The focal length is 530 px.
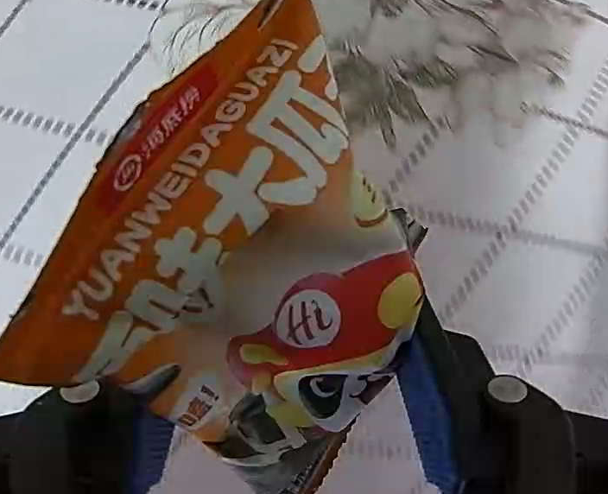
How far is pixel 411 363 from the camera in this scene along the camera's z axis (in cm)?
9.4

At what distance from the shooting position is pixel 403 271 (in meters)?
0.09

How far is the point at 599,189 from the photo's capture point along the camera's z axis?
8.95 inches

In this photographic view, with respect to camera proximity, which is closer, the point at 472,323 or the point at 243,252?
the point at 243,252

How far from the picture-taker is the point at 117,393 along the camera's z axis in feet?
0.27

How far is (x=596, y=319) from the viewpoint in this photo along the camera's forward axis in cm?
23.9

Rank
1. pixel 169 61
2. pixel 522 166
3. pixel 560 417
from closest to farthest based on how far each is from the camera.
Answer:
1. pixel 560 417
2. pixel 169 61
3. pixel 522 166

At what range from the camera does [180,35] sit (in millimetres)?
191

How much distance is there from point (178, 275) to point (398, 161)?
0.15m

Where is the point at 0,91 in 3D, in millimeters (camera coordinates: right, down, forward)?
(-125, -59, 185)

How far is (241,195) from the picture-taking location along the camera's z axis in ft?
0.25

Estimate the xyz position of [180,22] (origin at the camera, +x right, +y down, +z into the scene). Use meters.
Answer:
(-0.049, -0.087, 0.190)

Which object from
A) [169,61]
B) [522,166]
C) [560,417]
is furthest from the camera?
[522,166]

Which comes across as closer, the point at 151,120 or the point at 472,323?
the point at 151,120

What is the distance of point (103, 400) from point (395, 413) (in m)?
0.18

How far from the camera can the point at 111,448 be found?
7.4 cm

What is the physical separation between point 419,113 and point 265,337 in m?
0.15

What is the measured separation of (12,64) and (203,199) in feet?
0.54

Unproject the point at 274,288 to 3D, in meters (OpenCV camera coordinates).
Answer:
(-0.005, 0.007, 0.082)

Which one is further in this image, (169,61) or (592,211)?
(592,211)

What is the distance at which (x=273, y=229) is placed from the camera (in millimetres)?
79

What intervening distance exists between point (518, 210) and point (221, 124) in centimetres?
18.4
